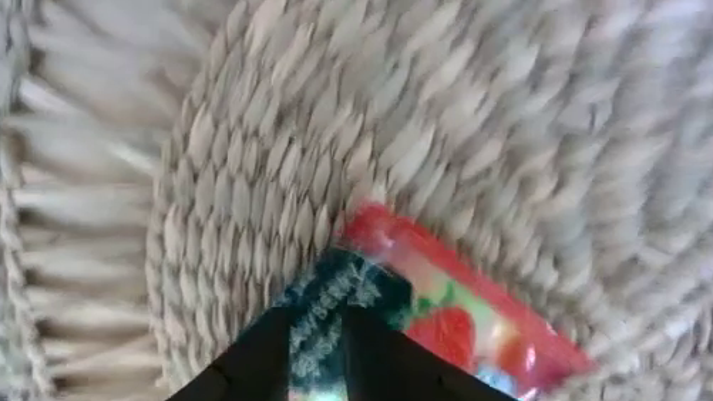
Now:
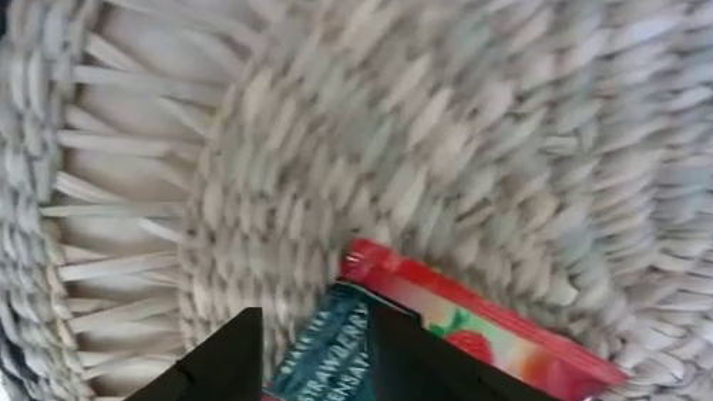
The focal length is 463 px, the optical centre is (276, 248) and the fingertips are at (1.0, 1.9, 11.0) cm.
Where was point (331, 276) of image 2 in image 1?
[318, 231]
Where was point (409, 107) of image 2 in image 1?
[429, 56]
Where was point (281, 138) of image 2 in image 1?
[287, 70]
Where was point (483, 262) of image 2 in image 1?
[474, 235]
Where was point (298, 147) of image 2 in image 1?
[304, 83]
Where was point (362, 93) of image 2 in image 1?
[383, 31]
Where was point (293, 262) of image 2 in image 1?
[280, 212]
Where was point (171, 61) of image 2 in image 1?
out of view
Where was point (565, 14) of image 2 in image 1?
out of view
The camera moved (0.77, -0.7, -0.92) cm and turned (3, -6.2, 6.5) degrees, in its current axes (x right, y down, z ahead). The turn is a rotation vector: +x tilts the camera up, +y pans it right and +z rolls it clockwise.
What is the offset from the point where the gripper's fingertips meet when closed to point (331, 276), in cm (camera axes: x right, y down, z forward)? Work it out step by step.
In image 1: (318, 231)
Lens distortion: small
Corrected for the turn = (318, 231) rotated by (-3, 6.2, -6.5) degrees = (368, 248)
Disparity in x = 368 - 331 = 37 px
Pixels from centre = 368 - 276 = 92 px
Depth = (focal length · move right - pixels from centre · move ahead) / disparity = (463 · 0.77 - 92 · (-0.92)) / 37 = (356.51 - (-84.64)) / 37 = 441.15 / 37 = 11.9 cm
Right of the camera = (x - centre x) · depth / focal length = (331 - 276) · 11.9 / 463 = 1.4 cm
Down from the camera = (y - centre y) · depth / focal length = (276 - 248) · 11.9 / 463 = 0.7 cm
From the fingertips = (right, down, depth) - fingertips = (1.4, 0.7, 11.9) - (1.0, 1.9, 11.0) = (0.4, -1.2, 0.9) cm
Between the fingers? maybe
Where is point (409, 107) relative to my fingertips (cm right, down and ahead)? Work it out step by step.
In image 1: (429, 56)
Lens distortion: small
Corrected for the turn = (429, 56) rotated by (-3, 6.2, -6.5) degrees = (460, 58)
Disparity in x = 460 - 409 = 51 px
Pixels from centre = 460 - 276 = 184 px
Depth = (focal length · move right - pixels from centre · move ahead) / disparity = (463 · 0.77 - 184 · (-0.92)) / 51 = (356.51 - (-169.28)) / 51 = 525.79 / 51 = 10.3 cm
Right of the camera = (x - centre x) · depth / focal length = (409 - 276) · 10.3 / 463 = 3.0 cm
Down from the camera = (y - centre y) · depth / focal length = (107 - 248) · 10.3 / 463 = -3.1 cm
From the fingertips = (right, down, depth) - fingertips = (3.0, -3.1, 10.3) - (1.0, 1.9, 11.0) = (2.0, -5.0, -0.7) cm
Between the fingers? no
